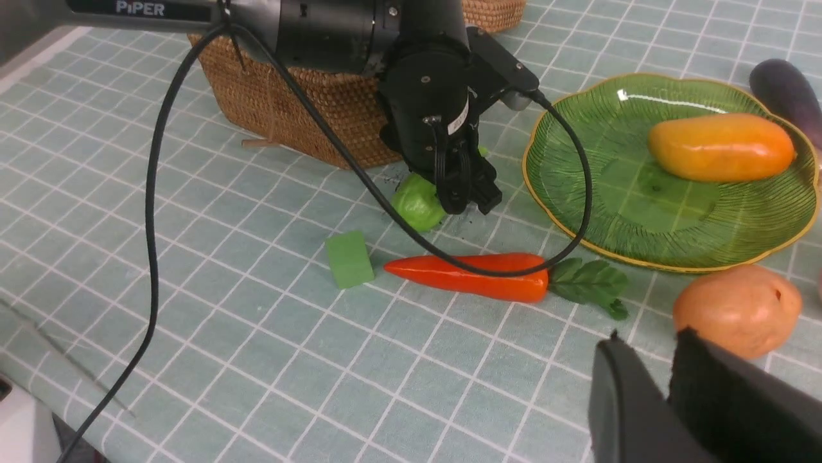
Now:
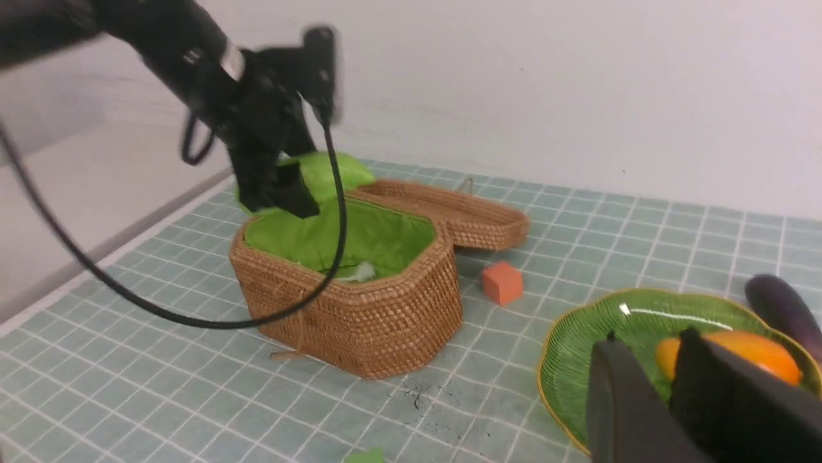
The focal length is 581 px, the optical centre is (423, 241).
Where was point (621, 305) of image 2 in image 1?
[618, 90]
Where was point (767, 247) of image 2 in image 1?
[780, 34]
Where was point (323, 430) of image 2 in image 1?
[302, 217]
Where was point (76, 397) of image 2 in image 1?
[42, 186]
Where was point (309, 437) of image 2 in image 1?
[288, 223]
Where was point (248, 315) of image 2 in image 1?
[215, 103]
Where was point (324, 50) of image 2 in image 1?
moved
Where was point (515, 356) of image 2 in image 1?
[501, 146]
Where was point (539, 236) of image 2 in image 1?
[534, 21]
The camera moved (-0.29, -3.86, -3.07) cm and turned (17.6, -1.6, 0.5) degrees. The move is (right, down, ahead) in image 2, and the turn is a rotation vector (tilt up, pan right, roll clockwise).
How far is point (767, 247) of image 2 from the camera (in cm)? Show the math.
Match in image 1: (780, 34)
Lens distortion: small
Corrected for the turn = (780, 34) rotated by (-17.6, 1.6, -0.5) degrees = (780, 216)
Parallax in y = 216 - 247 = -31 px
Pixels from centre = 216 - 241 = -25 px
Depth = (focal length × move down - pixels from centre × move ahead) / parallax = (581 × (-3.86) - (-25) × (-3.07)) / (-31) = (-2242.66 - 76.75) / (-31) = -2319.41 / (-31) = 74.8 cm
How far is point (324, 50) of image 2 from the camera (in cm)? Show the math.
Match in image 1: it moved, so can't triangulate
Depth by eye ≈ 47.5 cm
